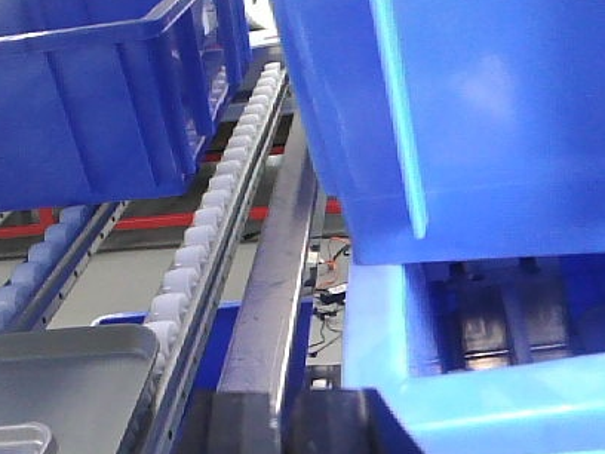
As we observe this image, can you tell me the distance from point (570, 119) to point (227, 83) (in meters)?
0.823

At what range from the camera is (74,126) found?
2.230ft

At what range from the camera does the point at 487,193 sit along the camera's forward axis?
221 mm

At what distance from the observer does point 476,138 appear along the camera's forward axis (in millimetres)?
214

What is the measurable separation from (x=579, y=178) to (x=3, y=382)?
0.391 meters

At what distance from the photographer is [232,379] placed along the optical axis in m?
0.413

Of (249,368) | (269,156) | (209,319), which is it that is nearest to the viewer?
(249,368)

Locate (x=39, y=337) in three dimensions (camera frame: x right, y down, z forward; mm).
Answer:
(-177, 74, 487)

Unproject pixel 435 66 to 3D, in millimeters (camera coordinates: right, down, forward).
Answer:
(36, -44, 205)

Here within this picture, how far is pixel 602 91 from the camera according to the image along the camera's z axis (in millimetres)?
202

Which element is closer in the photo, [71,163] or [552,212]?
[552,212]

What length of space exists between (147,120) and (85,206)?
0.406 feet

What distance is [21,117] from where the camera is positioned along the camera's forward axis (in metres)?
0.679

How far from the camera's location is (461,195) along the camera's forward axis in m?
0.223

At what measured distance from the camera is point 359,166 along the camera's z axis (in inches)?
8.89

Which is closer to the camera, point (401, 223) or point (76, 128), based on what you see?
point (401, 223)

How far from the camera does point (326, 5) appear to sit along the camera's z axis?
0.204 m

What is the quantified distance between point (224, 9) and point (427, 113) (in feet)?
2.661

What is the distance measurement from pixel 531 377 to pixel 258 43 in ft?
3.316

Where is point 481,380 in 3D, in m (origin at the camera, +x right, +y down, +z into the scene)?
(0.045, 0.039, 0.185)

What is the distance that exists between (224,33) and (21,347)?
2.007ft

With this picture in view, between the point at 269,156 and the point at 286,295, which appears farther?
the point at 269,156

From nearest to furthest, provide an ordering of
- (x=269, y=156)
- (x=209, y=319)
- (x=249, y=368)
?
(x=249, y=368)
(x=209, y=319)
(x=269, y=156)
